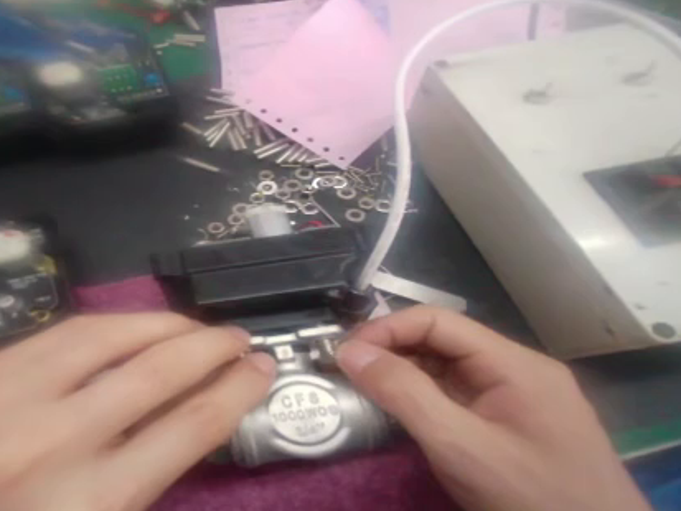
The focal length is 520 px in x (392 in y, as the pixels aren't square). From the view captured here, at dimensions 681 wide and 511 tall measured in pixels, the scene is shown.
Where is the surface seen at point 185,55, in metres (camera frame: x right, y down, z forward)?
(-0.119, -0.207, 0.374)

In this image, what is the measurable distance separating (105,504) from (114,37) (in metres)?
0.41

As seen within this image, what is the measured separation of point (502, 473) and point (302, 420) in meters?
0.07

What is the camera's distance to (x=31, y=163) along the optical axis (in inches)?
12.08

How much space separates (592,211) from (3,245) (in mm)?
256

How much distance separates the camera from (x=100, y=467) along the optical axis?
0.438 feet

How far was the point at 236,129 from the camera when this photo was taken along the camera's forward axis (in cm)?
33.7

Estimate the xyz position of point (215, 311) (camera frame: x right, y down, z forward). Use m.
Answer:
(-0.052, 0.031, 0.212)

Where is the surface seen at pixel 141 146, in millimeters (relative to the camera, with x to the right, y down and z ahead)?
(-132, -97, 322)

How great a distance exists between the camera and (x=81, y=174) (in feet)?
1.01

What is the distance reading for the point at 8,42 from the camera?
1.145 ft

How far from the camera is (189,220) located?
30.5cm

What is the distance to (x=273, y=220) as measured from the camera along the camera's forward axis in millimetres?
229

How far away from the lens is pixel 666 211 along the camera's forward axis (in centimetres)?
24.4

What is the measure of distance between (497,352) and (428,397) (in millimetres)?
37

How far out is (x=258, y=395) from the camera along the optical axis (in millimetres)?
186

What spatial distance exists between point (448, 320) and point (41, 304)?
0.579 feet
